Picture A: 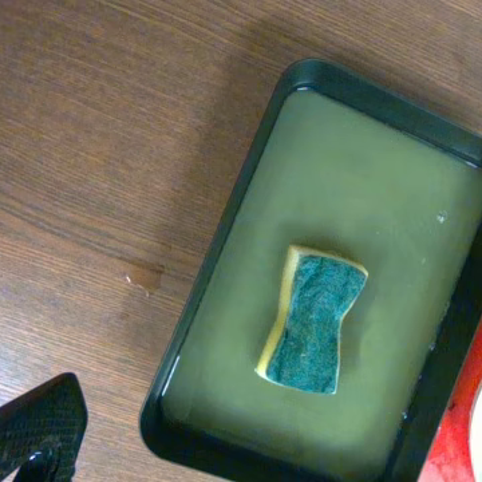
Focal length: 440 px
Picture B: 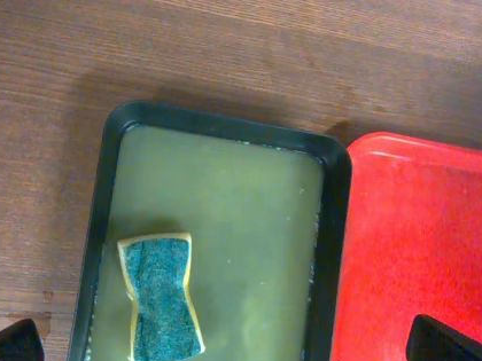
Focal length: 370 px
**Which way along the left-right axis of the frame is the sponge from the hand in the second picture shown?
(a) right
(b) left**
(b)

